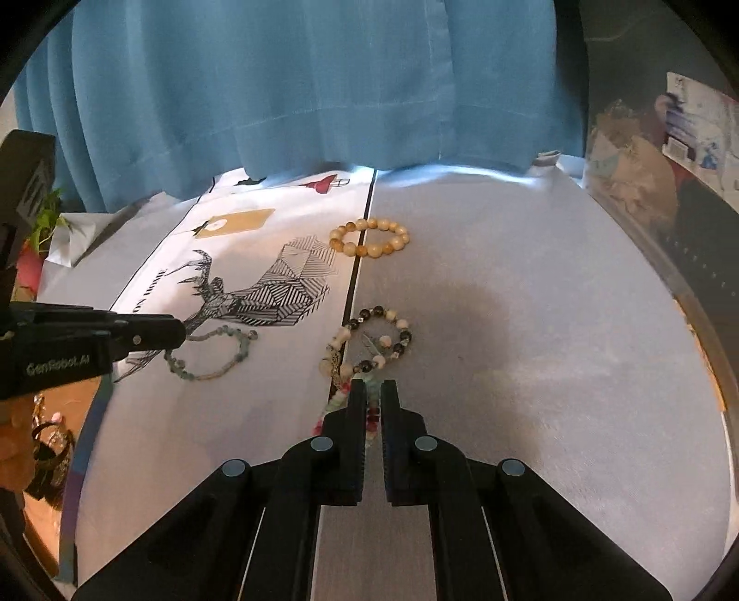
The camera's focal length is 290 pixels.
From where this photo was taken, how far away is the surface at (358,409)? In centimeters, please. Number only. 9.8
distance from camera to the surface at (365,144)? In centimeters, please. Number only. 33.6
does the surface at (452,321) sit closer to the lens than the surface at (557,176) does Yes.
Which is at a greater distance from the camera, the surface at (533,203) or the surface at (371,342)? surface at (533,203)
